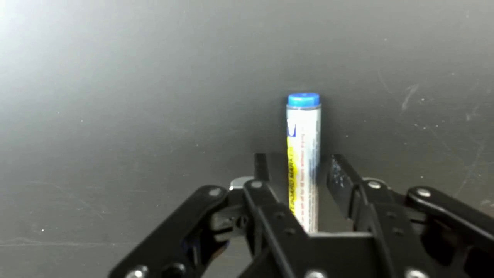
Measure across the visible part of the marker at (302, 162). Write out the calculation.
Physical size ≈ 1.8 cm
Edges: (288, 162), (318, 162)
Apparent size = 318 − 288 = 30 px
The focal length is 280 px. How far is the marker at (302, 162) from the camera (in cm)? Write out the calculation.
Depth = focal length × physical size / apparent size = 280 × 1.8 / 30 = 16.8 cm
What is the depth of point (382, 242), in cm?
8.4
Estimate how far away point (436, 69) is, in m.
0.158
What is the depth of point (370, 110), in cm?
16.7
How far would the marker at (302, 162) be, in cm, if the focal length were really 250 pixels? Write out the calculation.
Depth = focal length × physical size / apparent size = 250 × 1.8 / 30 = 15.0 cm
